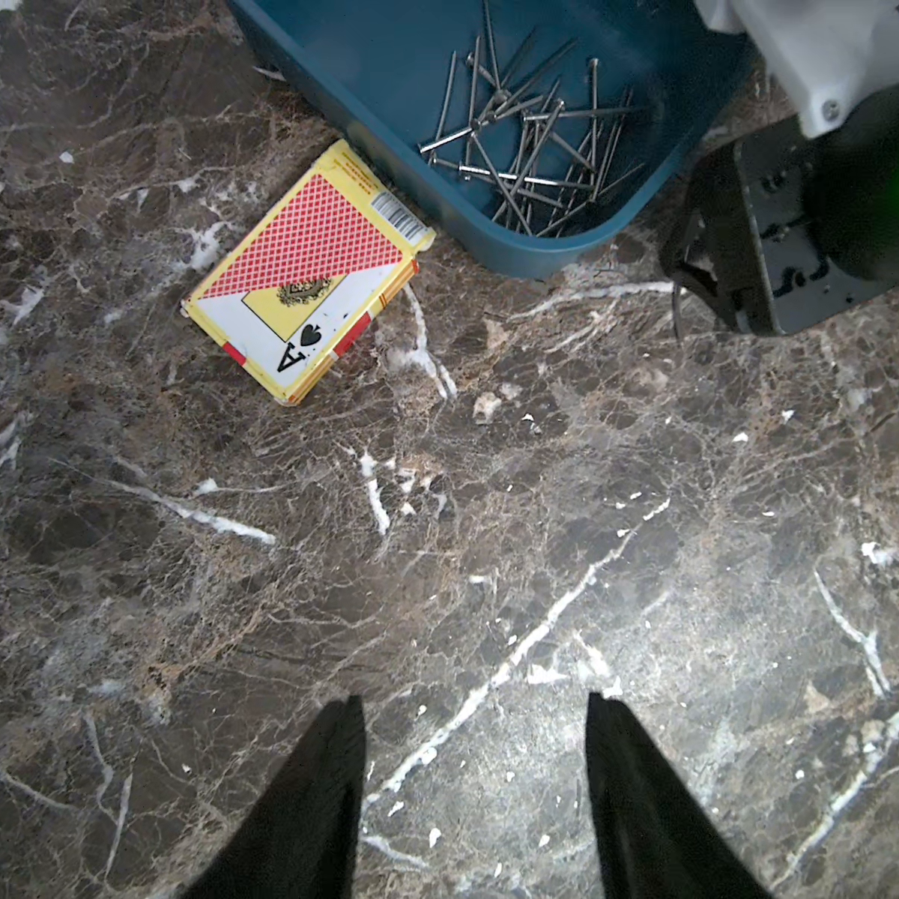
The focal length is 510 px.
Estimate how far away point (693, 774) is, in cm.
25.7
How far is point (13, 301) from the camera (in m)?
0.250
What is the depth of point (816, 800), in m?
0.260
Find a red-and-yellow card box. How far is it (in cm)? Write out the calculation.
Pixel: (307, 272)
Edges: (234, 359), (391, 193)
Apparent size = sqrt((391 - 234)^2 + (359 - 193)^2) = 228 px
Physical size: about 10.7 cm
Distance from the camera = focal length * physical size / apparent size = 510 * 10.7 / 228 = 23.9 cm
